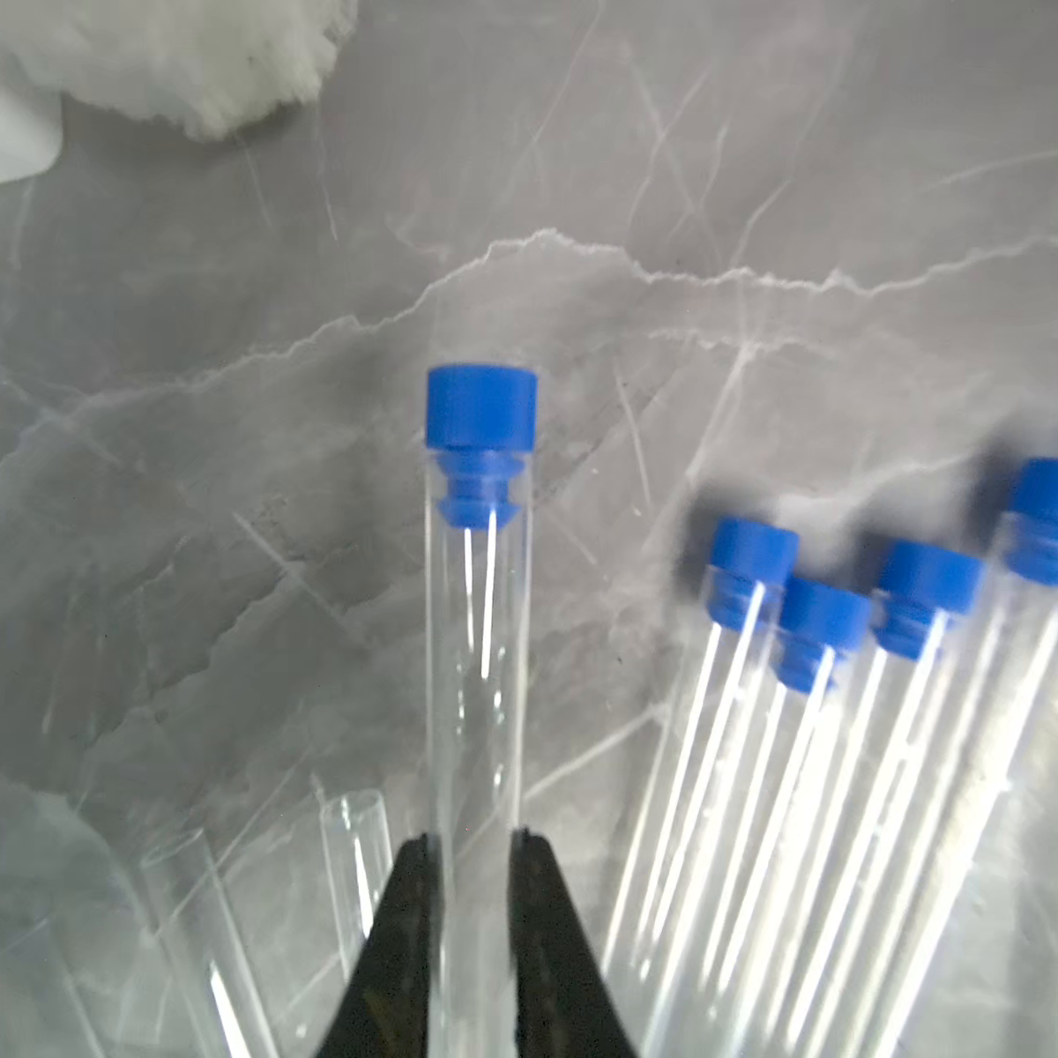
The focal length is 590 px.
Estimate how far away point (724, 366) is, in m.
0.126
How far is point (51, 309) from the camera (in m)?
0.161
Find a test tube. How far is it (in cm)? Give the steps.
Pixel: (728, 633)
Opposite edges: (653, 768), (735, 788)
Apparent span = √((735 - 653)² + (788 - 768)²) = 84 px
Physical span ≈ 1.8 cm
Distance from the camera = focal length × physical span / apparent span = 590 × 1.8 / 84 = 12.6 cm
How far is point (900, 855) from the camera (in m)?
0.122
